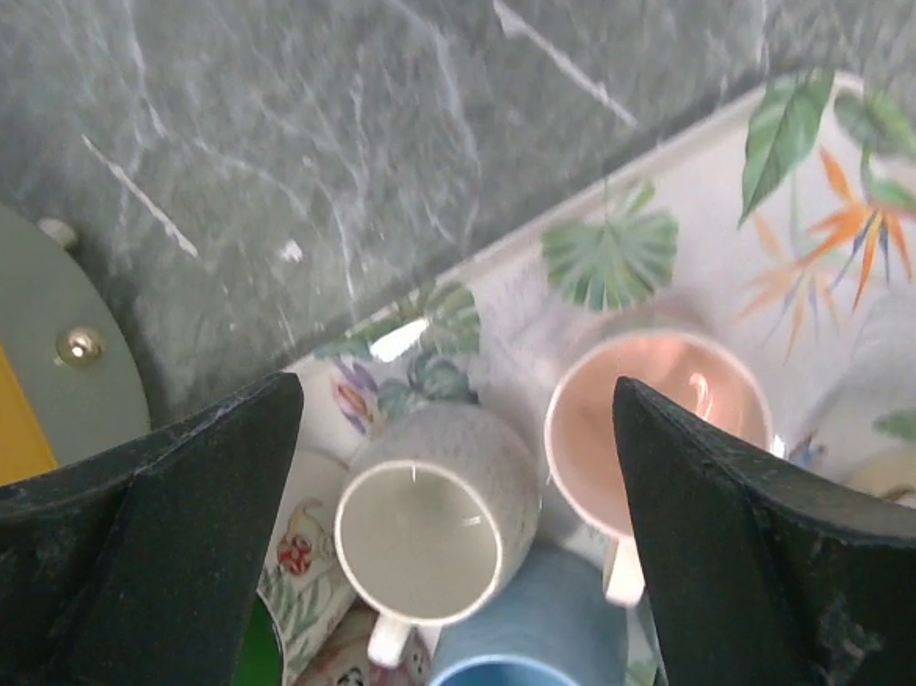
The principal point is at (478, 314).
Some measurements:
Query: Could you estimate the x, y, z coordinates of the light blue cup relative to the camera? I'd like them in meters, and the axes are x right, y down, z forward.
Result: [0.032, 0.146, 0.281]
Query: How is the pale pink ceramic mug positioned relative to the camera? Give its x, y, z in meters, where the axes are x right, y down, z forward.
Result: [0.098, 0.022, 0.320]
